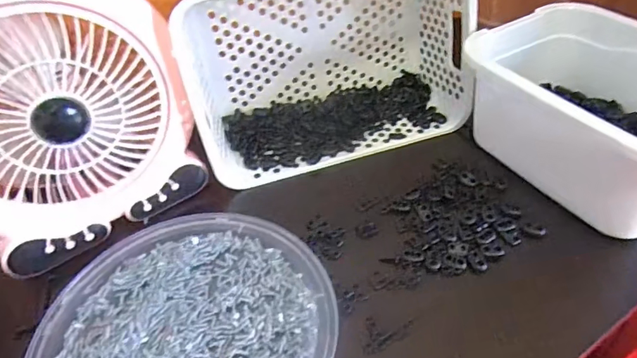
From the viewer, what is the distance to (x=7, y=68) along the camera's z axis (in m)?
0.384

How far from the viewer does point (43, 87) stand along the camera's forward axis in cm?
39.9

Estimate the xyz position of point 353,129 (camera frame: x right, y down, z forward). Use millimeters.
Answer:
(45, -62, 580)

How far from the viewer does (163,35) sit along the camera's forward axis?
442 millimetres

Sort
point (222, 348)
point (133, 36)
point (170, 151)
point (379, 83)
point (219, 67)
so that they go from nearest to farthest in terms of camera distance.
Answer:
point (222, 348), point (133, 36), point (170, 151), point (219, 67), point (379, 83)

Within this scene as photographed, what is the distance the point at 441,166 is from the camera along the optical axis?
516 millimetres

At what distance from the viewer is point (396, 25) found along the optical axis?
593mm

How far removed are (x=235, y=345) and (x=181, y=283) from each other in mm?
84

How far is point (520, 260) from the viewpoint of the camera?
419mm

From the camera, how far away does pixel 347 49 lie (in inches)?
23.42

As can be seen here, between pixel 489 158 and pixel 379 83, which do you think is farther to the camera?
pixel 379 83

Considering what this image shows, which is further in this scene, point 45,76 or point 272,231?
point 272,231

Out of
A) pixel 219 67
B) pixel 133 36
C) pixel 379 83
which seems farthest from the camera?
pixel 379 83

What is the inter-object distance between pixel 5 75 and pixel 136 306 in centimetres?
21.5

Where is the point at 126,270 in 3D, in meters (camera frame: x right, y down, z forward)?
(-0.174, 0.083, 0.444)

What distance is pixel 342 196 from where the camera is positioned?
0.503 m

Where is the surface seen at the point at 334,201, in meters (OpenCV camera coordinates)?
(0.018, 0.024, 0.500)

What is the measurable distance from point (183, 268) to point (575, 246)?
362 mm

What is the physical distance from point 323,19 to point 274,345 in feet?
1.241

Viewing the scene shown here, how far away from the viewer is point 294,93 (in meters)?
0.605

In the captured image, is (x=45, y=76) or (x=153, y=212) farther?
(x=153, y=212)

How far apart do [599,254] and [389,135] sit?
0.259 metres

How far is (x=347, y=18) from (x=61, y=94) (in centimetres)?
32.8
